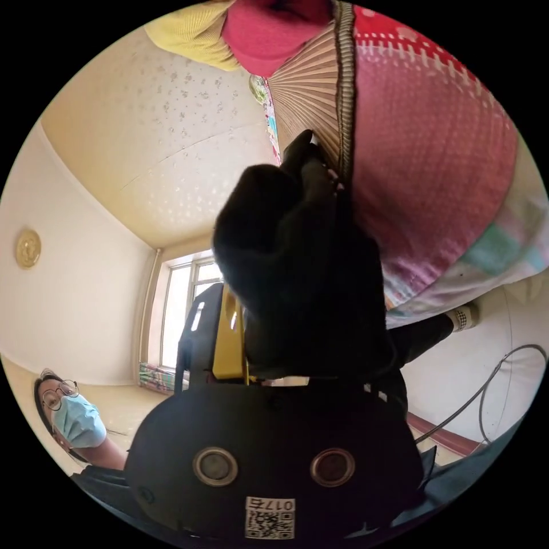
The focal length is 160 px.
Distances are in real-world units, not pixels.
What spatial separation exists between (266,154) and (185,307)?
248.0cm

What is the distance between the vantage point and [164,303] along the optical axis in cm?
246.6

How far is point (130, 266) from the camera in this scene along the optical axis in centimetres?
195.3

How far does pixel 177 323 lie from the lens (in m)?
2.28

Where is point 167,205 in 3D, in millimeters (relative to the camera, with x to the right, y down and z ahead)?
(-1473, -1046, 1797)

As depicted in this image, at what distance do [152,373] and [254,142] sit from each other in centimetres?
330.5

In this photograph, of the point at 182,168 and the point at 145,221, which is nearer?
the point at 182,168

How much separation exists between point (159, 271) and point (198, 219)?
1233 mm

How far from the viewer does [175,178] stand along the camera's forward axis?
1.46 m

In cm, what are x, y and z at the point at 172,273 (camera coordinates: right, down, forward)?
(-194.7, -13.7, 271.7)

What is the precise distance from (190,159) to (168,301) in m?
2.27

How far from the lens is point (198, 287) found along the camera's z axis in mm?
2482

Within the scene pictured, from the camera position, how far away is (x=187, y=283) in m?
2.55

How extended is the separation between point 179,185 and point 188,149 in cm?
51.0

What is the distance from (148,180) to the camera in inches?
53.21

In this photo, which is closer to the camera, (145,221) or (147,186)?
(147,186)

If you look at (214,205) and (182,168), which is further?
(214,205)

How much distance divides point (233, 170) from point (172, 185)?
2.614 ft

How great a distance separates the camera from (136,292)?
2040 millimetres

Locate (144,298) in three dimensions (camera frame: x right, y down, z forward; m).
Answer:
(-2.178, 0.295, 2.166)

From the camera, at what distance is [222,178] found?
1.64 m
